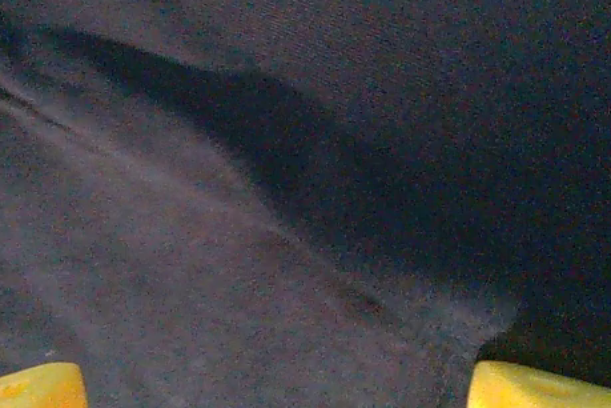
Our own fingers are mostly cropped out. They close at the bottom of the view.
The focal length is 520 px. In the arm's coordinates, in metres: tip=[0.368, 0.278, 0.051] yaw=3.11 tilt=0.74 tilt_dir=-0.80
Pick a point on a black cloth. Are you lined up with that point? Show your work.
Black cloth: at (246, 143)
Going straight down, the gripper lands at: (358, 344)
Offset right in the picture ≈ -0.027 m
Offset up in the picture ≈ 0.048 m
Picture right, in the arm's axes = (cos(yaw), sin(yaw)) = (cos(3.11), sin(3.11)) = (-1.000, 0.032)
Picture up, in the arm's axes = (-sin(yaw), cos(yaw)) = (-0.032, -1.000)
Move = offset right * picture right + offset up * picture up = -0.027 * (-1.000, 0.032) + 0.048 * (-0.032, -1.000) = (0.025, -0.049) m
New position = tip + move = (0.368, 0.278) + (0.025, -0.049) = (0.393, 0.229) m
Length of the move = sqrt(0.025^2 + (-0.049)^2) = 0.055 m
Lined up (within 0.02 m)? 0.055 >= 0.02, so no
